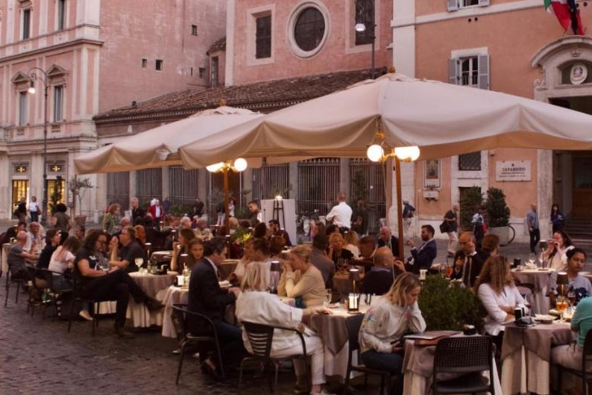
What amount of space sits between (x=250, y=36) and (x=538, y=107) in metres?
24.6

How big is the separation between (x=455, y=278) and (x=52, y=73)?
32239 millimetres

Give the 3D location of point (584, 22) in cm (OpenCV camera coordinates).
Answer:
(767, -463, 1925)

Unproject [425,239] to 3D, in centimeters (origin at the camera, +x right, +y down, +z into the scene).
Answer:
(181, 58, 1034)

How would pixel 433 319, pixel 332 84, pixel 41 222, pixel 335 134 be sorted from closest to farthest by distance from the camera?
pixel 433 319 → pixel 335 134 → pixel 332 84 → pixel 41 222

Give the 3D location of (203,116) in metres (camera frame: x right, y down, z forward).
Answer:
(-1.60, -1.42, 12.96)

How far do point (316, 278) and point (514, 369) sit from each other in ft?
6.74

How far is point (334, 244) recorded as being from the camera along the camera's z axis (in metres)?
10.4

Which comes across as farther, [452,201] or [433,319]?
[452,201]

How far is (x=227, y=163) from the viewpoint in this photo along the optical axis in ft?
40.3

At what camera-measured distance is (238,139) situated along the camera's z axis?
879 cm

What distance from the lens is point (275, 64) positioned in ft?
98.6

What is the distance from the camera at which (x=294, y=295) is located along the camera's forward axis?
7300 millimetres

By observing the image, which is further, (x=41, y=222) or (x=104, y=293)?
(x=41, y=222)

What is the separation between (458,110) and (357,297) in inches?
82.7

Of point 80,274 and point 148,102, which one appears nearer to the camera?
point 80,274

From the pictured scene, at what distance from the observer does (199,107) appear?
30.0 metres

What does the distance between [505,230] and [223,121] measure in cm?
1032

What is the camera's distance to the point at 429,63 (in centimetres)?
2214

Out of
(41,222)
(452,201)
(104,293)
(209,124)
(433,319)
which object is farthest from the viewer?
(41,222)

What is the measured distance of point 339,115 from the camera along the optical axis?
760 cm

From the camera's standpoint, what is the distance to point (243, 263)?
8.58 m

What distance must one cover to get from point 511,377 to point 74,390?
3937 millimetres
